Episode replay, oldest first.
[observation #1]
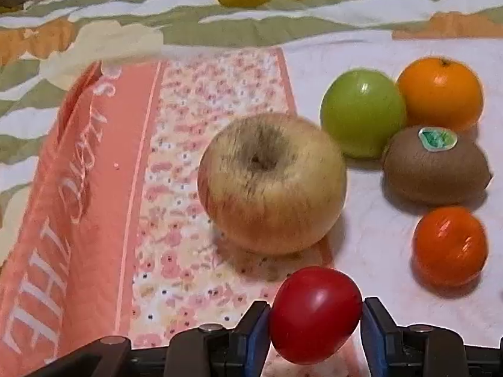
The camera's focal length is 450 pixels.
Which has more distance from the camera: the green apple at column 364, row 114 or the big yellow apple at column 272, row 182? the green apple
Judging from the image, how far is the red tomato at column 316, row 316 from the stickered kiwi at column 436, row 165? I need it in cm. approx. 13.0 cm
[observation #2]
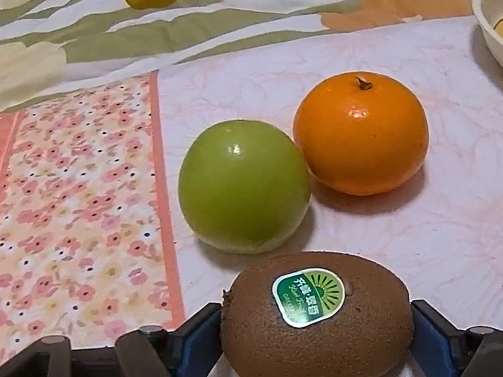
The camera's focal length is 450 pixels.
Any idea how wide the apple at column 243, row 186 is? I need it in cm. approx. 5.3 cm
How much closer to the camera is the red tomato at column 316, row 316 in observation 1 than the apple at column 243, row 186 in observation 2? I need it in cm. 2.8 cm
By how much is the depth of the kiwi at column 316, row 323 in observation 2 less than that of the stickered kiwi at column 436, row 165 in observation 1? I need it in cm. 11.3 cm
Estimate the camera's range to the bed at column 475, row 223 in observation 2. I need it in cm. approx. 19.9 cm
